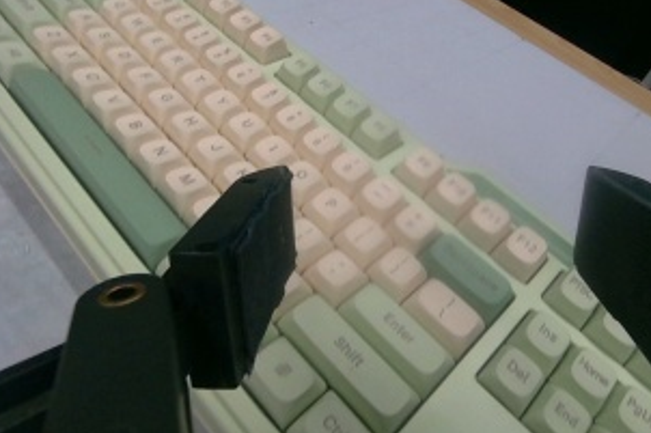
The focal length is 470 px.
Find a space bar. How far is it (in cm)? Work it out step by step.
Position in the image: (145, 222)
Opposite edges: (78, 176), (115, 147)
Apparent size = √((115 - 78)² + (176 - 147)²) = 47 px
True size ≈ 1.7 cm
Distance from the camera = focal length · true size / apparent size = 470 · 1.7 / 47 = 17.0 cm
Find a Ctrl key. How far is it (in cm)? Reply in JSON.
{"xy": [320, 421], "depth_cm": 13.4}
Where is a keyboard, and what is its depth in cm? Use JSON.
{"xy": [445, 341], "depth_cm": 16.3}
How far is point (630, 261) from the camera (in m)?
0.084
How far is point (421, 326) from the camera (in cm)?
16.6
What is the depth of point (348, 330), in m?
0.155
